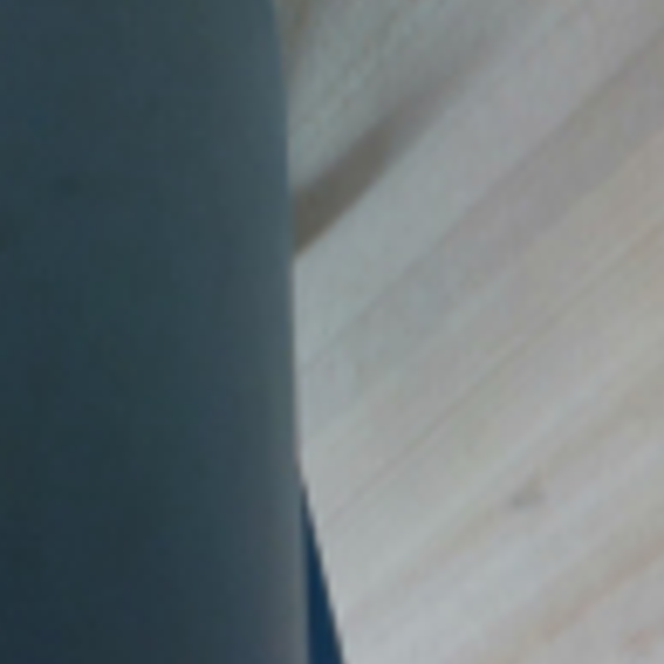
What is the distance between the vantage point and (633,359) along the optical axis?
15.6 cm

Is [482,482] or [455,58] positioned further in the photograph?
[482,482]

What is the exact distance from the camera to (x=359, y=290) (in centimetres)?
14.3

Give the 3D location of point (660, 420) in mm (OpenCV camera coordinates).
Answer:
(63, 13, 163)

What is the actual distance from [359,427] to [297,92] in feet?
0.168

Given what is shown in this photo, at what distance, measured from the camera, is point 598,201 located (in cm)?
14.0

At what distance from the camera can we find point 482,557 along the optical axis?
175 mm

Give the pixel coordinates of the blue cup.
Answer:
(71, 359)

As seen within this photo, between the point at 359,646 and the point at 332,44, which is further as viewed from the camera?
the point at 359,646

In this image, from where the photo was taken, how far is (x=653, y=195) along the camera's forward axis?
14.1 centimetres

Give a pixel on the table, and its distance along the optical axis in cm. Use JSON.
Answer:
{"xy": [571, 427], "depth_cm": 16.1}

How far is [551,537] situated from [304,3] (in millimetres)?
98

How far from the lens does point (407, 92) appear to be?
129 millimetres

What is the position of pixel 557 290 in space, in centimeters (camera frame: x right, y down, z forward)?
(3.9, -0.5, 14.7)

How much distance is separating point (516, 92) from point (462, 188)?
0.014 metres

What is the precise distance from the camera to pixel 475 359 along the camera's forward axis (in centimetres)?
15.2

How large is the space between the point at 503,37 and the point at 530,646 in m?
0.107

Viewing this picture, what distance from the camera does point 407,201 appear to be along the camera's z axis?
0.137 m
